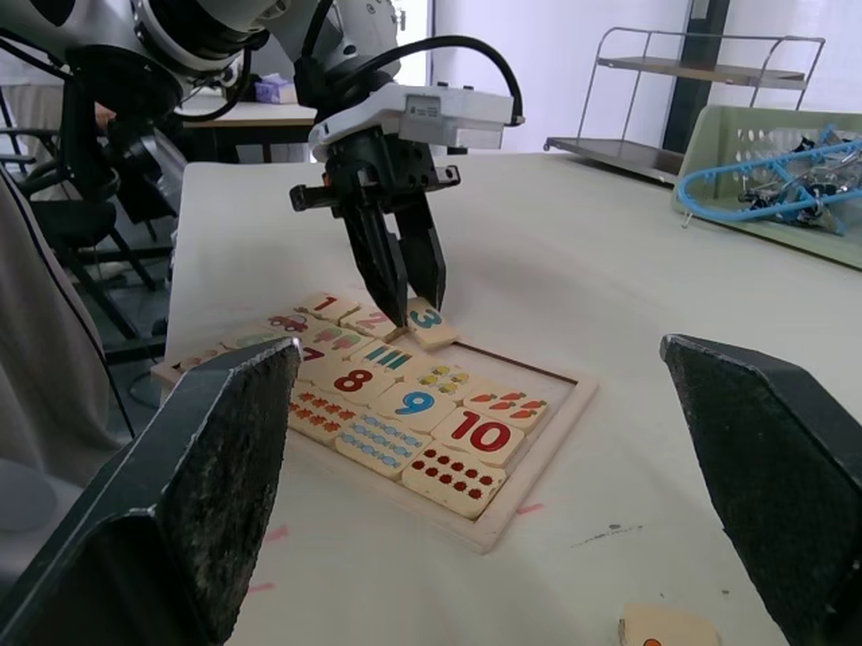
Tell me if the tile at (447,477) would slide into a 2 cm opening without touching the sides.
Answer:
No
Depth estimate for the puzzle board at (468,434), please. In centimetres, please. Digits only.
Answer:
23.1
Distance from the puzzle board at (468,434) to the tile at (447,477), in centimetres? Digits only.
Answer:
2.8
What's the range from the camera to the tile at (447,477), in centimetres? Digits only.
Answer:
20.8
